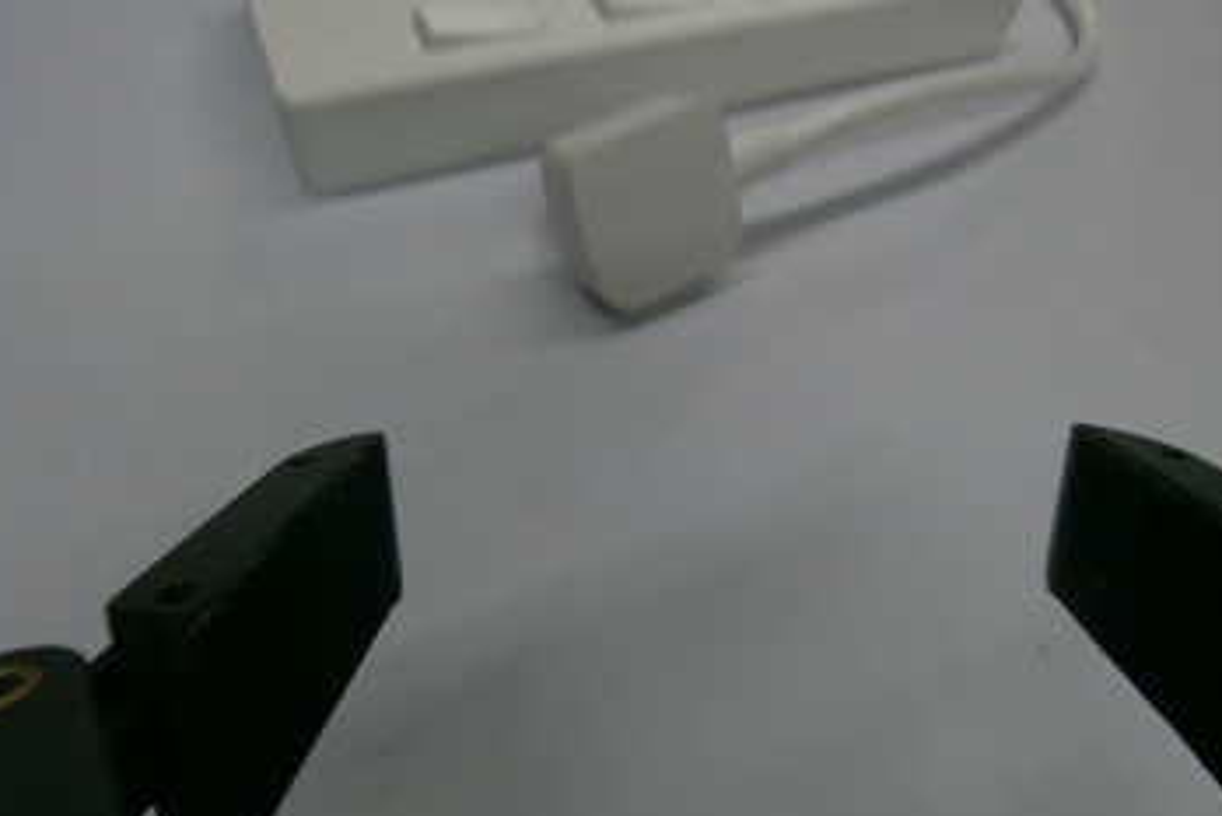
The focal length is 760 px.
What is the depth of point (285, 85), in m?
0.161
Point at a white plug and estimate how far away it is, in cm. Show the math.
Location: (635, 169)
Opposite edges: (616, 112), (684, 292)
Size in the image = √((684 - 616)² + (292 - 112)²) = 192 px
Actual size ≈ 3.9 cm
Distance from the camera = focal length · actual size / size in the image = 760 · 3.9 / 192 = 15.4 cm
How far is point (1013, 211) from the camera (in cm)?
19.7
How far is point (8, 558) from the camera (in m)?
0.126
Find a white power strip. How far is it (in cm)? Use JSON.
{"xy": [425, 85], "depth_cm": 16.9}
